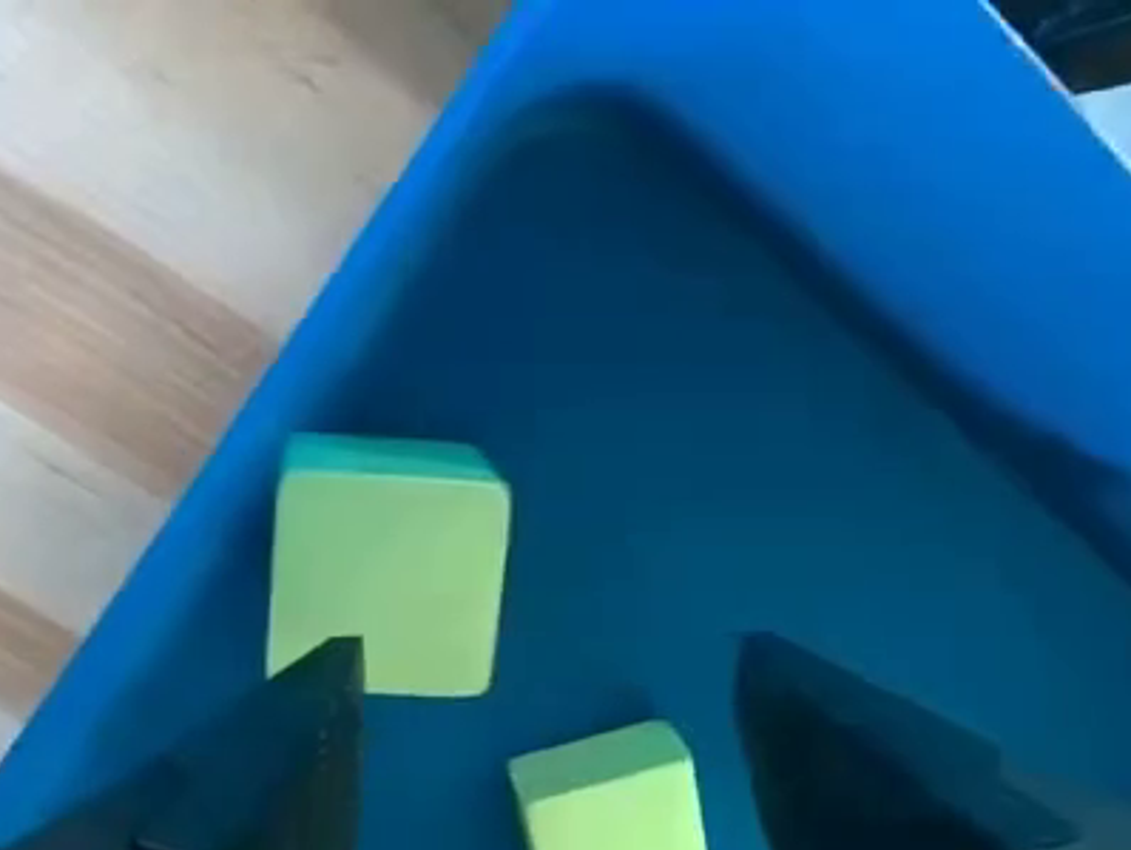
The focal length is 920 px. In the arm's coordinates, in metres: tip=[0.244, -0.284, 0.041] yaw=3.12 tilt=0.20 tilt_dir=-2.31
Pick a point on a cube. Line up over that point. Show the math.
Cube: at (387, 561)
Spot straight below the gripper: (497, 569)
Error right in the image ≈ -0.020 m
Error up in the image ≈ 0.012 m
Image right, in the arm's axes = (cos(yaw), sin(yaw)) = (cos(3.12), sin(3.12)) = (-1.000, 0.022)
Image up, in the arm's axes = (-sin(yaw), cos(yaw)) = (-0.022, -1.000)
Move = error right × image right + error up × image up = -0.020 × (-1.000, 0.022) + 0.012 × (-0.022, -1.000) = (0.020, -0.012) m
Target = tip + move = (0.244, -0.284) + (0.020, -0.012) = (0.264, -0.296) m
Distance to move = √(0.020² + (-0.012)²) = 0.023 m
Lined up before moving (within 0.02 m)? 0.023 ≥ 0.02, so no
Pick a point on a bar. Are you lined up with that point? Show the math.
Bar: at (620, 834)
Spot straight below the gripper: (497, 569)
Error right in the image ≈ 0.018 m
Error up in the image ≈ -0.041 m
Image right, in the arm's axes = (cos(yaw), sin(yaw)) = (cos(3.12), sin(3.12)) = (-1.000, 0.022)
Image up, in the arm's axes = (-sin(yaw), cos(yaw)) = (-0.022, -1.000)
Move = error right × image right + error up × image up = 0.018 × (-1.000, 0.022) + (-0.041) × (-0.022, -1.000) = (-0.017, 0.041) m
Target = tip + move = (0.244, -0.284) + (-0.017, 0.041) = (0.227, -0.243) m
Distance to move = √((-0.017)² + 0.041²) = 0.044 m
Lined up (within 0.02 m)? 0.044 ≥ 0.02, so no
